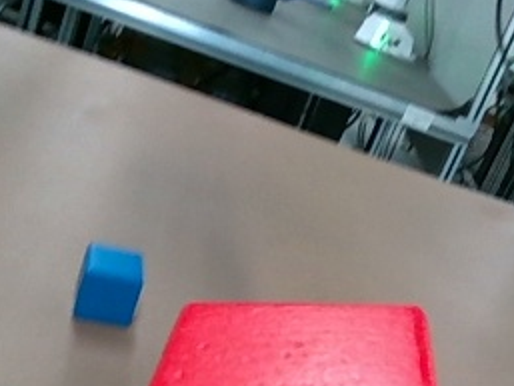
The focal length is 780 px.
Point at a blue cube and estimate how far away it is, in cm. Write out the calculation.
Location: (111, 281)
Edges: (103, 323), (118, 248)
Span in pixels = sqrt((118 - 103)^2 + (323 - 248)^2) = 76 px
Actual span ≈ 6.6 cm
Depth = focal length * actual span / span in pixels = 780 * 6.6 / 76 = 67.7 cm
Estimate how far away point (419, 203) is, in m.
1.365
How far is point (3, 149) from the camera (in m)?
0.914
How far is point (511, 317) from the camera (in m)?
1.052
